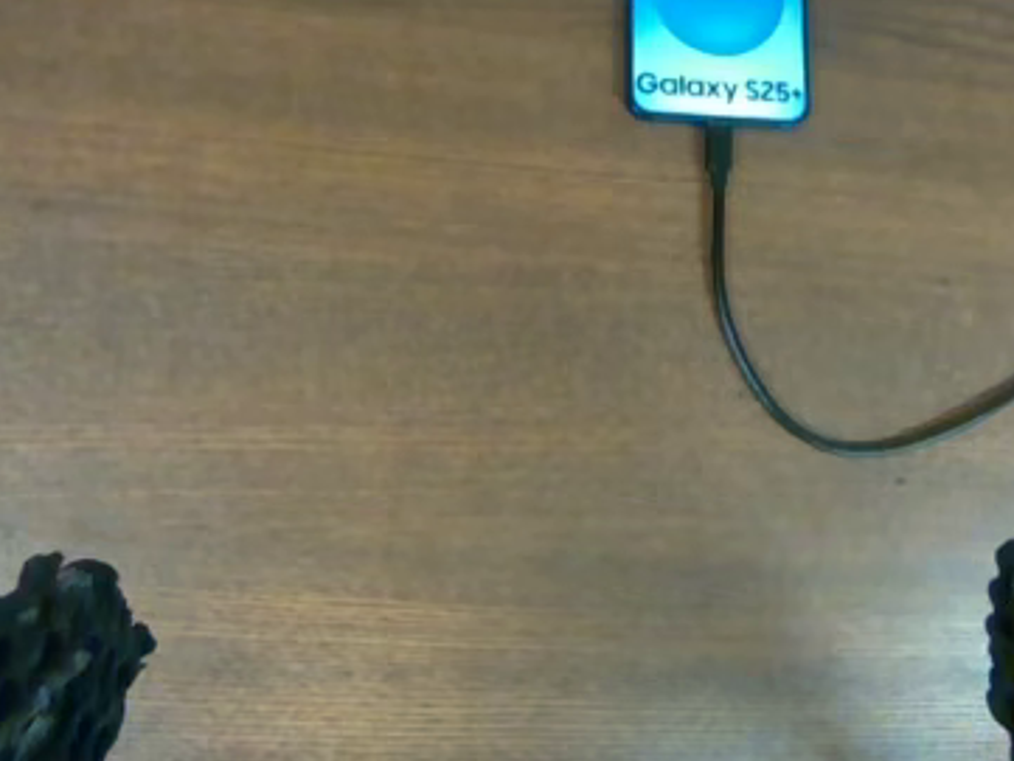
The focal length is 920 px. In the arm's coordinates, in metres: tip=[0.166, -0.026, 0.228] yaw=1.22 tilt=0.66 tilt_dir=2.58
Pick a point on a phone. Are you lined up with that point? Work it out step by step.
Phone: pixel (720, 57)
Going straight down, the gripper lands at: (457, 501)
Error right in the image ~ 0.100 m
Error up in the image ~ 0.176 m
Image right, in the arm's axes = (cos(yaw), sin(yaw)) = (cos(1.22), sin(1.22)) = (0.344, 0.939)
Image up, in the arm's axes = (-sin(yaw), cos(yaw)) = (-0.939, 0.344)
Move = error right * image right + error up * image up = 0.100 * (0.344, 0.939) + 0.176 * (-0.939, 0.344) = (-0.131, 0.154) m
Target = tip + move = (0.166, -0.026) + (-0.131, 0.154) = (0.035, 0.128) m
Length of the move = sqrt((-0.131)**2 + 0.154**2) = 0.202 m
Lined up (within 0.02 m)? 0.202 >= 0.02, so no
